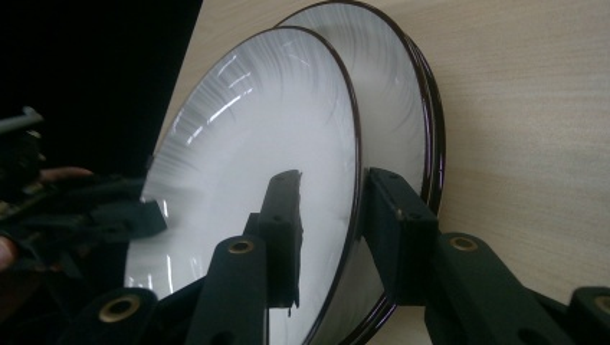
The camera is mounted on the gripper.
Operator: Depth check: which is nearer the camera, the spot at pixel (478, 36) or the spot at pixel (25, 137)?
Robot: the spot at pixel (478, 36)
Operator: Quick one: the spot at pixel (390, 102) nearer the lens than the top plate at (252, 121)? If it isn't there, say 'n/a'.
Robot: yes
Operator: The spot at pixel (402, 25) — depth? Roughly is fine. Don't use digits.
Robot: seven inches
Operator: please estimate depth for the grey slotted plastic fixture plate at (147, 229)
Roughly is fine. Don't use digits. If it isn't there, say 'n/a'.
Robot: n/a
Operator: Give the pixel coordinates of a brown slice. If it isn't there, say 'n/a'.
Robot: n/a
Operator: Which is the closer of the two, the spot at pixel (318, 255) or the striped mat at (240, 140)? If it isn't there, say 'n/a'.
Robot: n/a
